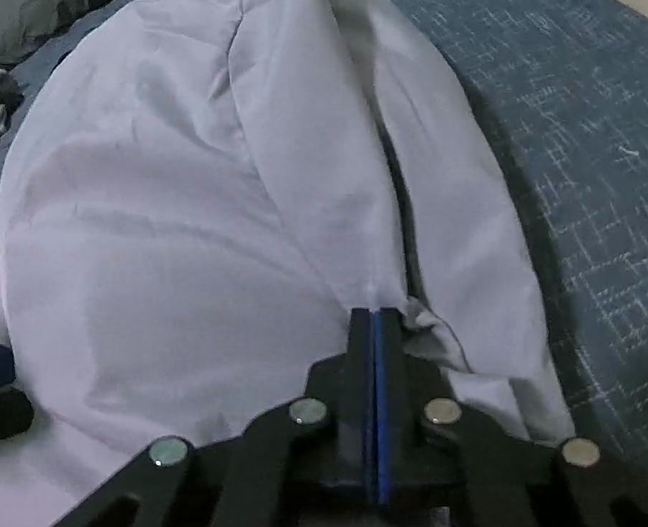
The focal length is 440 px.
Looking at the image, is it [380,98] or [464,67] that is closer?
[380,98]

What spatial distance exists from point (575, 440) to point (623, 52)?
20.3 centimetres

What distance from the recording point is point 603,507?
0.160ft

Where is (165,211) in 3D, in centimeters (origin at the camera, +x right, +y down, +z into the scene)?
(-4.9, -1.5, 12.9)

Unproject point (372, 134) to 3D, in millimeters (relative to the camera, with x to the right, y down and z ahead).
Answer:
(14, -37, 123)

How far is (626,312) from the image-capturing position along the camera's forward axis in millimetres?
116

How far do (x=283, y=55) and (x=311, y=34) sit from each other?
12mm

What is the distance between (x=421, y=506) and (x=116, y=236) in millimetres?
110

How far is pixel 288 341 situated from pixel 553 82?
171mm

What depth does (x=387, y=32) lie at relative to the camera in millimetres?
146

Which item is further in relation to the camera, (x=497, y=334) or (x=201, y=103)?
(x=201, y=103)

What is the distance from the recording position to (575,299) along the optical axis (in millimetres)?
127

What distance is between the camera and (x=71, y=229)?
130 mm

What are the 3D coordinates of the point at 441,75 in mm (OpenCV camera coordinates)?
(40, -64, 139)

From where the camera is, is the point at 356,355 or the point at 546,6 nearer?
the point at 356,355

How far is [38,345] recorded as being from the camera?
0.125m

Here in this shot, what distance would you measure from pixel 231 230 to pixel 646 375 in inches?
5.18

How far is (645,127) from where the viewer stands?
143 millimetres

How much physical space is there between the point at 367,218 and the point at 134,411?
0.274ft

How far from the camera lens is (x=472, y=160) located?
4.88 inches

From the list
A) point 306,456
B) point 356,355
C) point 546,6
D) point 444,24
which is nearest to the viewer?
point 306,456

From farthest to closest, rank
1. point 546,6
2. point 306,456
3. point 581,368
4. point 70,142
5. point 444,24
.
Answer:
point 444,24 → point 546,6 → point 70,142 → point 581,368 → point 306,456

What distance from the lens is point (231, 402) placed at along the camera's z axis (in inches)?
4.33
